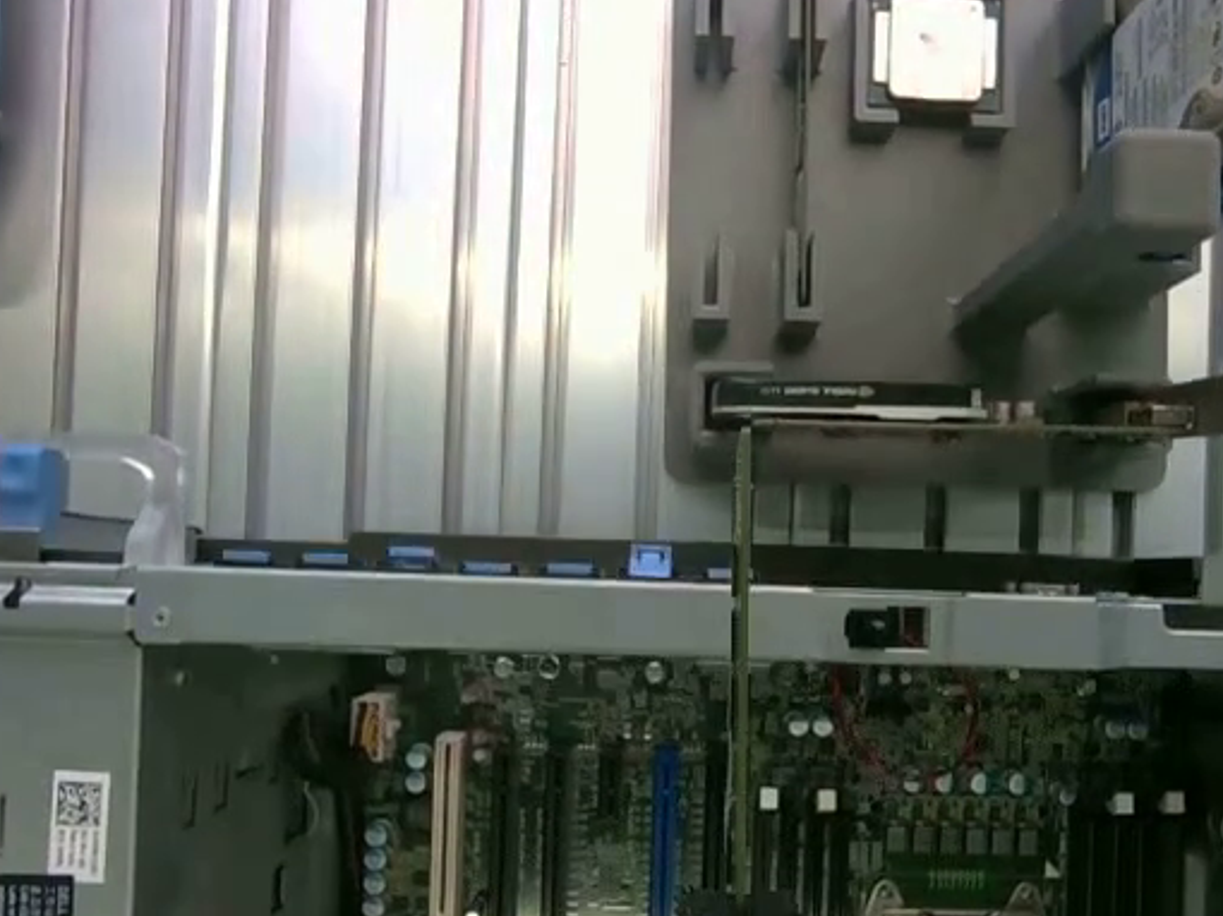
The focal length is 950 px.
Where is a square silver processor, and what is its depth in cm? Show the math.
Location: (941, 32)
Edge pixels: (876, 47), (993, 47)
Size in pixels = 993 - 876 = 117 px
True size ≈ 4.8 cm
Distance from the camera = focal length · true size / size in pixels = 950 · 4.8 / 117 = 39.0 cm
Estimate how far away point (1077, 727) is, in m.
0.372
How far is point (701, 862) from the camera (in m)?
0.365
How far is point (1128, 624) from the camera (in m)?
0.236
